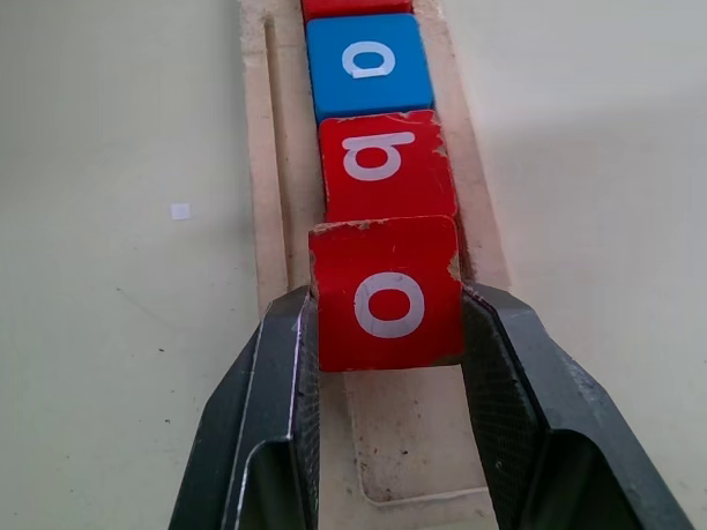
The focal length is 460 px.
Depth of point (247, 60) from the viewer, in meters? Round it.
0.13 m, roughly.
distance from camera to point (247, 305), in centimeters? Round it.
Its depth is about 12 cm.
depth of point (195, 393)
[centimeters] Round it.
Around 11 cm.
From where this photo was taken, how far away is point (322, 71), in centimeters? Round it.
About 12 cm.
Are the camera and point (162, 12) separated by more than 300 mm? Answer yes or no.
no
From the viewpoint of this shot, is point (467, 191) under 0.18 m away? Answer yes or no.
yes
